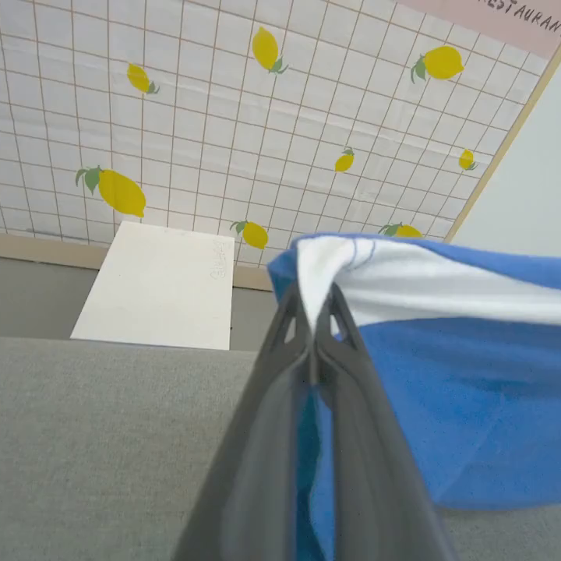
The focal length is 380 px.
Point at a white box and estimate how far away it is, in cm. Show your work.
Pixel: (160, 284)
Endpoints: (95, 279), (231, 291)
Apparent size = sqrt((231 - 95)**2 + (291 - 279)**2) = 137 px
Actual size ~ 22.0 cm
Depth = focal length * actual size / apparent size = 380 * 22.0 / 137 = 61.0 cm
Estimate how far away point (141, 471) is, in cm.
22.6
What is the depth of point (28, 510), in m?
0.197
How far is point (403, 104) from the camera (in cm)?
64.6
